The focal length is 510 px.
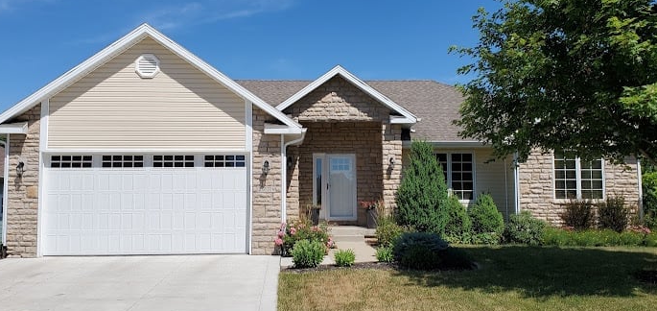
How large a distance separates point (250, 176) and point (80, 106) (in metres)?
4.39

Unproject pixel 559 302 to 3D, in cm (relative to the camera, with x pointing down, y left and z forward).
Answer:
(220, -345, 757)

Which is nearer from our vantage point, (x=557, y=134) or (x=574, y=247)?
(x=557, y=134)

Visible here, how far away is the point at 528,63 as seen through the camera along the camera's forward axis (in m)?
8.31

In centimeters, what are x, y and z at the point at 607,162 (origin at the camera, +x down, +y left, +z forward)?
(23, -882, 1609)

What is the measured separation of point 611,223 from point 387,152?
23.9ft

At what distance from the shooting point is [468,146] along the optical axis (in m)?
16.3

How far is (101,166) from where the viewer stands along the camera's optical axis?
12225mm

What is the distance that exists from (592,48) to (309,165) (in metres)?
9.98

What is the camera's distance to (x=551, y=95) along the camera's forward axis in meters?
8.96

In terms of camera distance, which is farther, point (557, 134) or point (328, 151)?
point (328, 151)

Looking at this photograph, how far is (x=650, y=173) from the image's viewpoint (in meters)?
17.8

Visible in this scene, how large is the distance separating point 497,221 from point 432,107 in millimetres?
5418

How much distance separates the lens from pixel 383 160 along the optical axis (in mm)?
14959

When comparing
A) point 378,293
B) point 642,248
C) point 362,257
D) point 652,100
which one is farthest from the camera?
point 642,248

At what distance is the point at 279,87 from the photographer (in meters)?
20.2

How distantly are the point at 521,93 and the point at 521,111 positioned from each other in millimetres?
557

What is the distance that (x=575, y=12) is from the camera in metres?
8.13

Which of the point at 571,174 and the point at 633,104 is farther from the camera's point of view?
the point at 571,174

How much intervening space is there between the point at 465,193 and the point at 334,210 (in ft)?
14.3

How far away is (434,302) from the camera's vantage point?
24.9 ft

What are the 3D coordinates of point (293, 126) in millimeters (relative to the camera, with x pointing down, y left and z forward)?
(-698, 848, 12110)

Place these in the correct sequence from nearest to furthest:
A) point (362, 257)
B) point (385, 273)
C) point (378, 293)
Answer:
1. point (378, 293)
2. point (385, 273)
3. point (362, 257)
